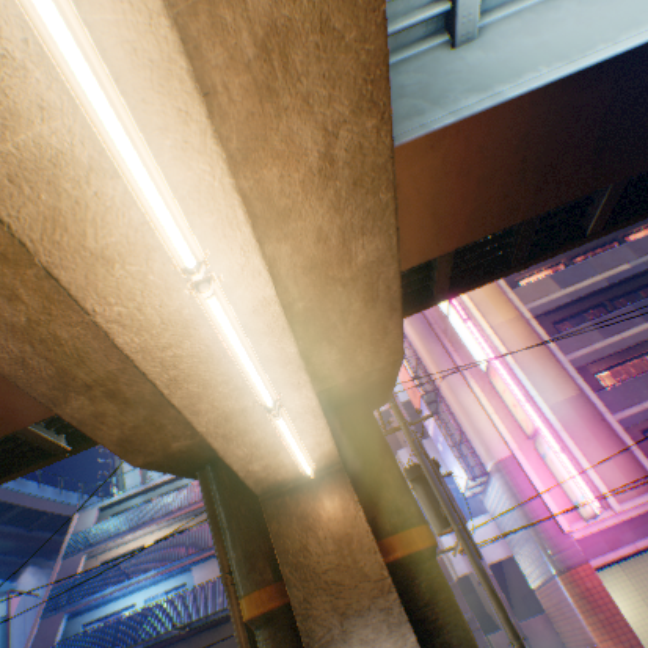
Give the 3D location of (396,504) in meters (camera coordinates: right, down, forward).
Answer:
(1.15, 2.96, 8.09)

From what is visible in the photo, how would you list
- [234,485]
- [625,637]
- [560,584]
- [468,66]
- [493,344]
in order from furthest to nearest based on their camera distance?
[493,344]
[560,584]
[625,637]
[234,485]
[468,66]

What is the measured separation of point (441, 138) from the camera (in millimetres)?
5930

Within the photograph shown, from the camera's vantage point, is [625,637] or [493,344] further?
[493,344]

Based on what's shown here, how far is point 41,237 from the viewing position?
3.31 meters

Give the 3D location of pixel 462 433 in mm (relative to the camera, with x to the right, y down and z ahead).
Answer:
(6260, 5140, 23414)

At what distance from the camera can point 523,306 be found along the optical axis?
24.9 meters

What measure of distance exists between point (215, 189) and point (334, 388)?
4698 mm

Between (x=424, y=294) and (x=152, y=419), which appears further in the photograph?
(x=424, y=294)

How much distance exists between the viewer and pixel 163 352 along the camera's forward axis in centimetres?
462

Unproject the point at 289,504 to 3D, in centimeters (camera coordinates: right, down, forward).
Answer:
(-59, 297, 799)

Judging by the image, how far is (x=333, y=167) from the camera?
15.1ft

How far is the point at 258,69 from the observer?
3.72 m

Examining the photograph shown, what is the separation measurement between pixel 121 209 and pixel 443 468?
1001 inches

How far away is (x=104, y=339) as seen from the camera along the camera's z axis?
200 inches

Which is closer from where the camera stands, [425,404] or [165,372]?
[165,372]

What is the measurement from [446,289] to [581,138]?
448 cm

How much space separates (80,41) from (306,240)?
2818mm

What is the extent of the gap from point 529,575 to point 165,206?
79.5 ft

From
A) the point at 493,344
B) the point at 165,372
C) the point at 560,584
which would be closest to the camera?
the point at 165,372

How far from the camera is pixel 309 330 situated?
6261mm

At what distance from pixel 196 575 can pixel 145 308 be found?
22070 millimetres

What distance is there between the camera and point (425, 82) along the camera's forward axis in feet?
20.8
